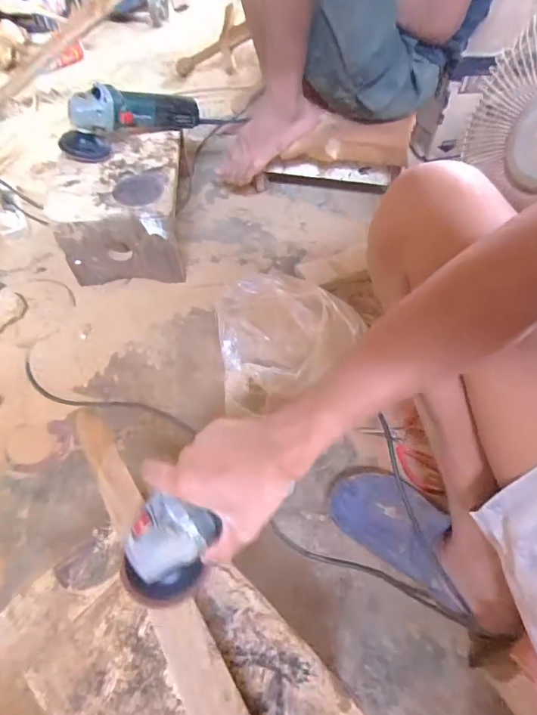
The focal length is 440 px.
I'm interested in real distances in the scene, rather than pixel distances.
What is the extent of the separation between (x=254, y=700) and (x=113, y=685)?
0.137 metres

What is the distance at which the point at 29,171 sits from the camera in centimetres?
113.5

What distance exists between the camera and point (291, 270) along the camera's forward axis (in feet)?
3.281

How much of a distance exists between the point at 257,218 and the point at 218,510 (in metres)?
0.820

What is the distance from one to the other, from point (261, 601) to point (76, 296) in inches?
28.20

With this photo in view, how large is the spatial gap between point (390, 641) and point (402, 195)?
57.1 centimetres

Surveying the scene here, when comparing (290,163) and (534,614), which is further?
(290,163)

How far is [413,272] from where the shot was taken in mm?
440

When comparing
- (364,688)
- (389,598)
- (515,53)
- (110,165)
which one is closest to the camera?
(515,53)

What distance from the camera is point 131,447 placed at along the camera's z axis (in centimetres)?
75.7

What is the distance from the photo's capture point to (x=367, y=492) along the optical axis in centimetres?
64.6

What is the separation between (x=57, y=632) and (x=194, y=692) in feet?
0.506

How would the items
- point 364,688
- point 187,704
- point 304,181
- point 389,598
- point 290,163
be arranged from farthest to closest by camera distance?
point 304,181 → point 290,163 → point 389,598 → point 364,688 → point 187,704

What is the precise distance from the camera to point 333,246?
1.051 m

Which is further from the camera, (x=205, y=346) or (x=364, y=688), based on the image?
(x=205, y=346)

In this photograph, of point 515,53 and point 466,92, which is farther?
point 466,92

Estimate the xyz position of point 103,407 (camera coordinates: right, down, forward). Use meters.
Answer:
(-0.295, 0.090, 0.787)

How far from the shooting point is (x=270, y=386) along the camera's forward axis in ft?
2.394

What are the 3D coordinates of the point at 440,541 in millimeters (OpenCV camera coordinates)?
(218, 234, 559)

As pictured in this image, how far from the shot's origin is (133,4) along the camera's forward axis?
174.9 centimetres

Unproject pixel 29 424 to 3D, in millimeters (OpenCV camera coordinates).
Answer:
(-430, 121, 794)

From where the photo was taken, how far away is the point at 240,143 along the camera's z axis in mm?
958

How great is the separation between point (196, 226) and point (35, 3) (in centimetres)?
116.9
